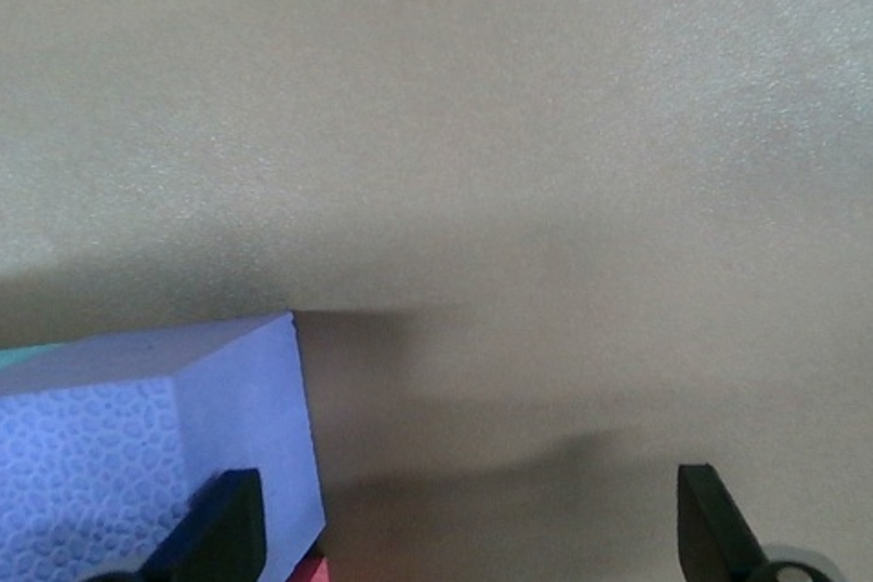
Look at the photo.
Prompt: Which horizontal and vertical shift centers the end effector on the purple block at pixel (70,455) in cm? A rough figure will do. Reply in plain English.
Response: 7 cm to the left and 2 cm up to line up with the purple block at pixel (70,455).

